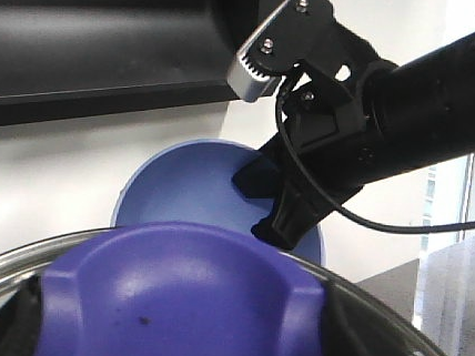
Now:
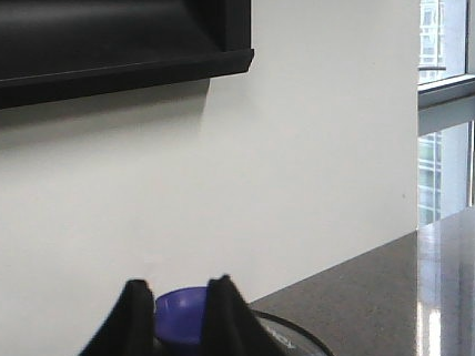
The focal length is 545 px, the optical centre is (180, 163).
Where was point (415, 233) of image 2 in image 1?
[417, 261]
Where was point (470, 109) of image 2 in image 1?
out of view
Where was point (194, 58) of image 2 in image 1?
[221, 80]
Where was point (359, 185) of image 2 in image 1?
[367, 212]
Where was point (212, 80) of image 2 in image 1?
[234, 102]
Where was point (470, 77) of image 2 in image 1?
out of view
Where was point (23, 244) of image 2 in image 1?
hidden
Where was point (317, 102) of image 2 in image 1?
hidden
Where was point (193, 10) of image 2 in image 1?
[222, 28]
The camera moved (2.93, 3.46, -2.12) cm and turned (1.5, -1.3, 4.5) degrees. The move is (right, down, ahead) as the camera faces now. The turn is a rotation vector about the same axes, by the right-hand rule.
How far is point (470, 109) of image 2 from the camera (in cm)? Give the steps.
Same point in image 1: out of view, so can't triangulate
Depth by eye ≈ 147.2 cm
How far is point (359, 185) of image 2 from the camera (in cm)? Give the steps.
Same point in image 1: (367, 212)
Lens distortion: small
With the camera's turn undone = (367, 212) rotated by (-1.5, 1.3, -4.5) degrees = (385, 211)
Parallax in x = 385 - 359 = 26 px
Pixels from centre = 385 - 180 = 205 px
Depth = (focal length × move right - pixels from centre × move ahead) / parallax = (545 × 2.93 - 205 × (-2.12)) / 26 = (1596.85 - (-434.6)) / 26 = 2031.45 / 26 = 78.1 cm
